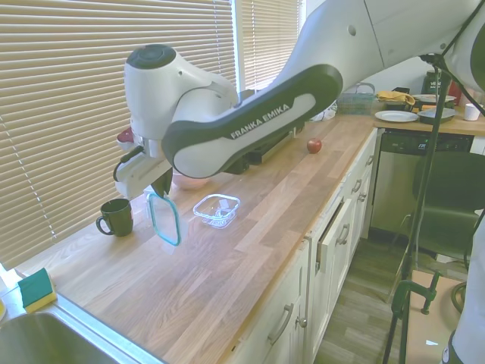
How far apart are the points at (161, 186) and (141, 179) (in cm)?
10.1
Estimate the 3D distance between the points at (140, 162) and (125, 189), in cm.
5.9
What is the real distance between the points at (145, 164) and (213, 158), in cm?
18.9
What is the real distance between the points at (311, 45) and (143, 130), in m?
0.294
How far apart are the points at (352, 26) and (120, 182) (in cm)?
43.1
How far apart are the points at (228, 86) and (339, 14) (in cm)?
19.5
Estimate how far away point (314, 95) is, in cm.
34.7
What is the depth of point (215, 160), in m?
0.409
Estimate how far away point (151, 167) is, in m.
0.563
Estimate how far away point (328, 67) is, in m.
0.337
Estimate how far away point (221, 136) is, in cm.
38.5
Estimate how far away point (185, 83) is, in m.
0.443
